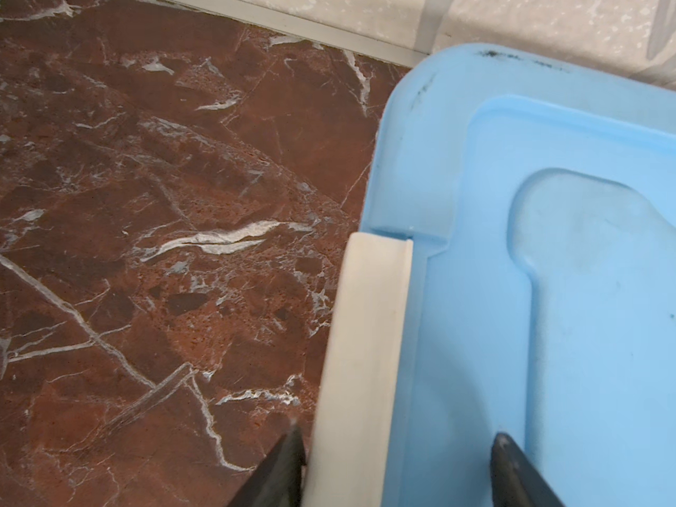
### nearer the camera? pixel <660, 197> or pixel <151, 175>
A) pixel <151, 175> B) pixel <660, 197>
B

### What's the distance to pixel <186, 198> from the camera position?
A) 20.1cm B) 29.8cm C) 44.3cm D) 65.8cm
B

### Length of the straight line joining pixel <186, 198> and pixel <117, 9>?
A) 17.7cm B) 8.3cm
A

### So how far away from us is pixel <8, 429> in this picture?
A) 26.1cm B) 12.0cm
A

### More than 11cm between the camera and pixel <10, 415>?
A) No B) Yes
B

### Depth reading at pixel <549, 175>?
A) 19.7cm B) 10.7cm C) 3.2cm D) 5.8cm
B

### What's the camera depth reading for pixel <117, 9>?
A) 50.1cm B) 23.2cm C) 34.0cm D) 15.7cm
C

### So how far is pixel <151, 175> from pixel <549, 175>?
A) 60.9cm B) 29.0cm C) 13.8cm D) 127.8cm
B

